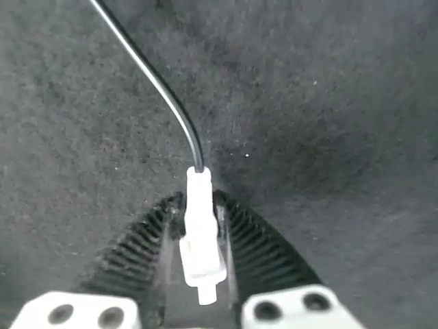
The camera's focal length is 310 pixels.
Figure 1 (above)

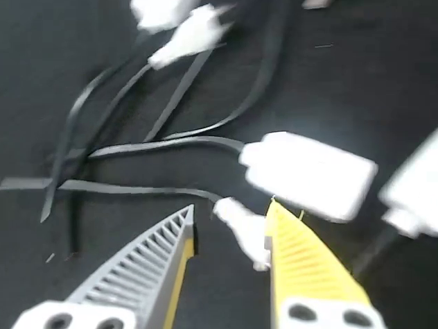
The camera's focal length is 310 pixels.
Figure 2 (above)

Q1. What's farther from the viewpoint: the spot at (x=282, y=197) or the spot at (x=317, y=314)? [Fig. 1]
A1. Seen from the camera, of the spot at (x=282, y=197) and the spot at (x=317, y=314) the further one is the spot at (x=282, y=197).

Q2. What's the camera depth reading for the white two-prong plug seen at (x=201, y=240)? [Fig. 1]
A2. The white two-prong plug seen at (x=201, y=240) is at a depth of 4.7 in.

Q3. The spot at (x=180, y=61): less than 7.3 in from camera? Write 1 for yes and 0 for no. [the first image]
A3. 1

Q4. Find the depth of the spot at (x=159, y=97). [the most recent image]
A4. The distance between the lens and the spot at (x=159, y=97) is 7.8 in.

